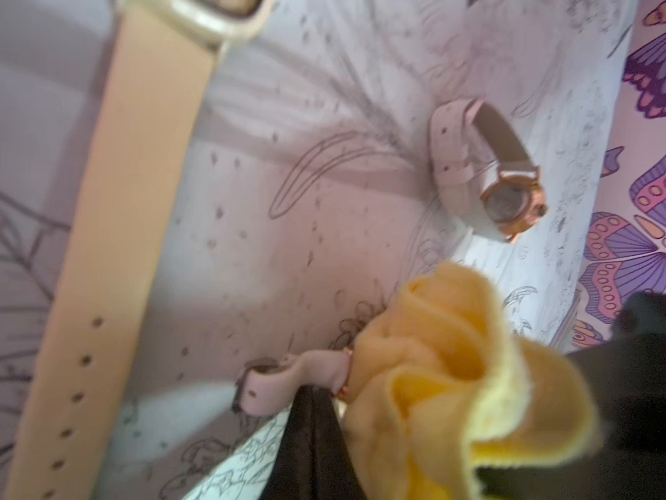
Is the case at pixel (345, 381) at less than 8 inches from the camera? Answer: Yes
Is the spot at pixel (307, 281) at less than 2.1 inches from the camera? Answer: No
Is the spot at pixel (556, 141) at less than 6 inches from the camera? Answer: No
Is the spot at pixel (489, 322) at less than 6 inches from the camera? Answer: Yes
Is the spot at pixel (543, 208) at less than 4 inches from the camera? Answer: No
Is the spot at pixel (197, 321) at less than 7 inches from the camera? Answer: Yes
